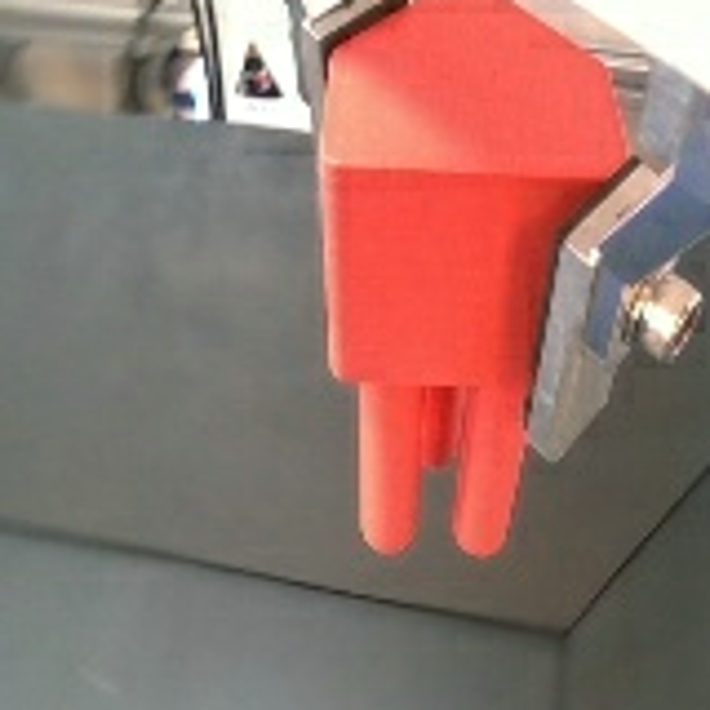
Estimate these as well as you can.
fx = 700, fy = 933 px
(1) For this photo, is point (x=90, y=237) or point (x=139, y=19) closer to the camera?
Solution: point (x=90, y=237)
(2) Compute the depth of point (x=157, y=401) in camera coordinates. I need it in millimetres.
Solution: 448
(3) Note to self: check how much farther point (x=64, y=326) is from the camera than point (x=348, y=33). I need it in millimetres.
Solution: 321
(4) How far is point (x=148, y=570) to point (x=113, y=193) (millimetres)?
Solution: 181
